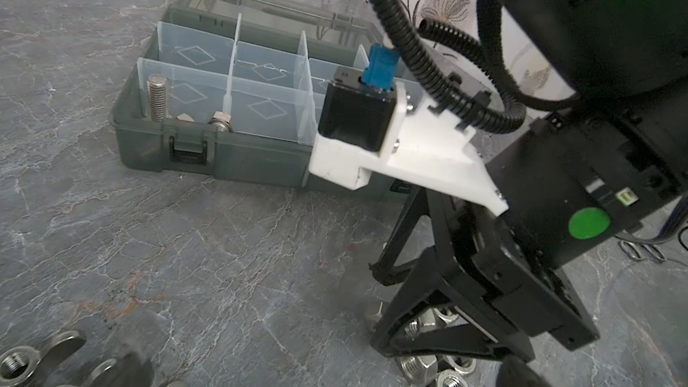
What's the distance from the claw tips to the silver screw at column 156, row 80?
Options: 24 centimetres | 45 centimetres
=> 24 centimetres
